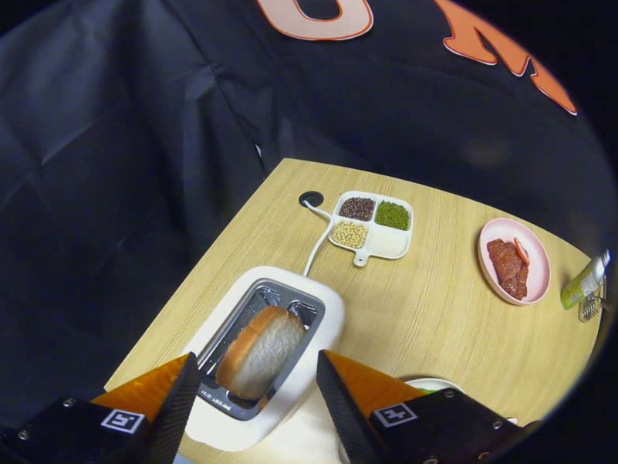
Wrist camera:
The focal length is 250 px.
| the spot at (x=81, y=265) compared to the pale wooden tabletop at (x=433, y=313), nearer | pale wooden tabletop at (x=433, y=313) |
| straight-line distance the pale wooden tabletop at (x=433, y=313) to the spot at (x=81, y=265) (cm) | 85.8 |
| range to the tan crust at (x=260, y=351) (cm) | 16.2 |
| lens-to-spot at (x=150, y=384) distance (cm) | 7.9 |
